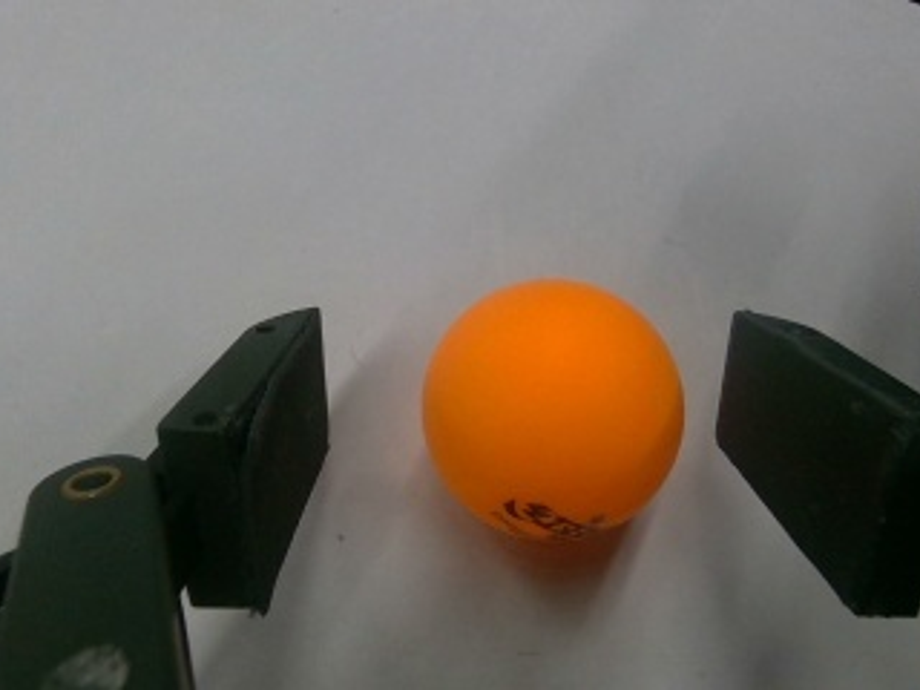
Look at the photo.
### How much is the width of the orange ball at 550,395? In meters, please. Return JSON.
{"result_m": 0.037}

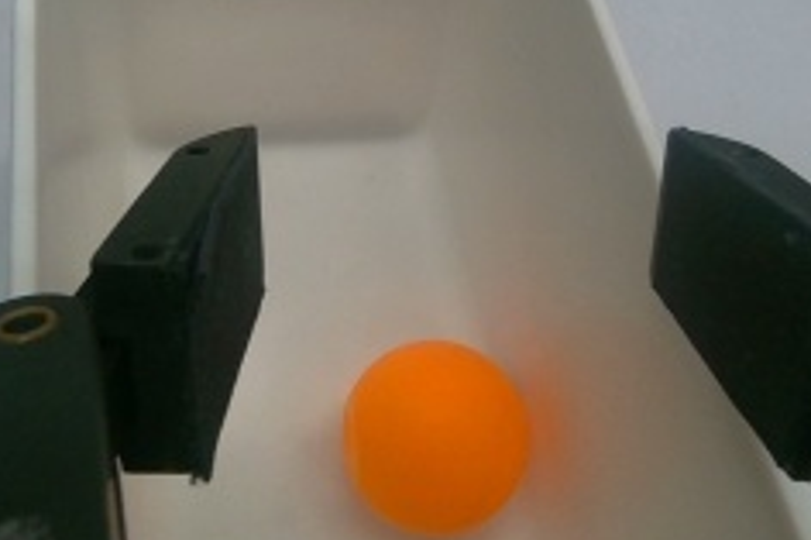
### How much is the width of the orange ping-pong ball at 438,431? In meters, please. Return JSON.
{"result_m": 0.041}

